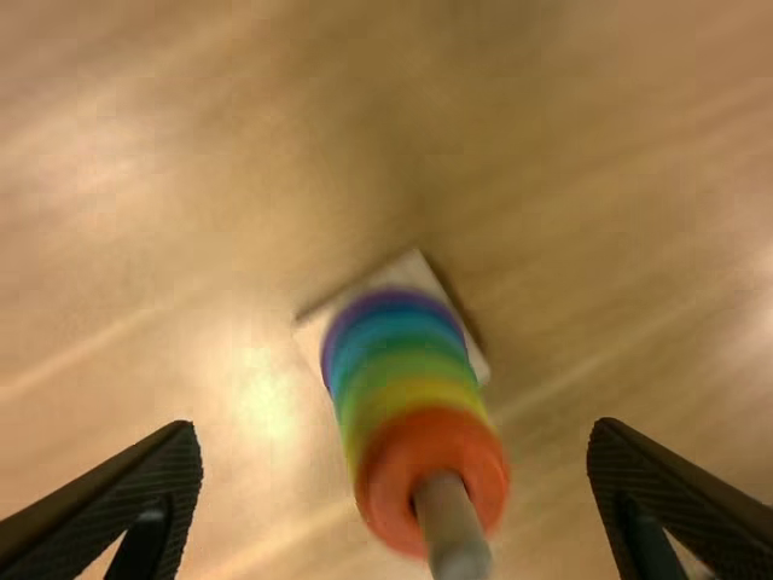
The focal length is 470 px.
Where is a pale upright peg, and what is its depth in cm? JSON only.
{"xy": [447, 512], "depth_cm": 11.2}
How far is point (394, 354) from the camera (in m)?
0.178
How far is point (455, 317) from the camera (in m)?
0.258
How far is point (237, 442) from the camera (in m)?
0.282
